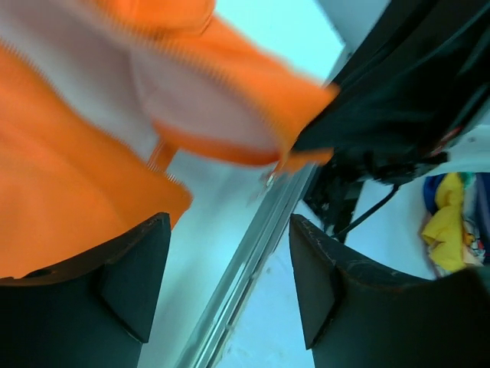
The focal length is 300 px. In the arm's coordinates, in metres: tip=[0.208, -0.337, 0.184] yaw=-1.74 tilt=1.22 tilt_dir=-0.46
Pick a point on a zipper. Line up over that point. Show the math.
Zipper: pixel (169, 178)
Where the gripper would land: (124, 238)
Gap right in the image ≈ 0.034 m
Gap up in the image ≈ 0.060 m
Image right, in the arm's axes = (cos(yaw), sin(yaw)) = (cos(-1.74), sin(-1.74)) = (-0.168, -0.986)
Image up, in the arm's axes = (-sin(yaw), cos(yaw)) = (0.986, -0.168)
Move = gap right · image right + gap up · image up = 0.034 · (-0.168, -0.986) + 0.060 · (0.986, -0.168) = (0.053, -0.044) m
Target = tip + move = (0.208, -0.337) + (0.053, -0.044) = (0.261, -0.381) m
Length of the move = √(0.053² + (-0.044)²) = 0.069 m
Lined up before the move (within 0.02 m)? 0.069 ≥ 0.02, so no
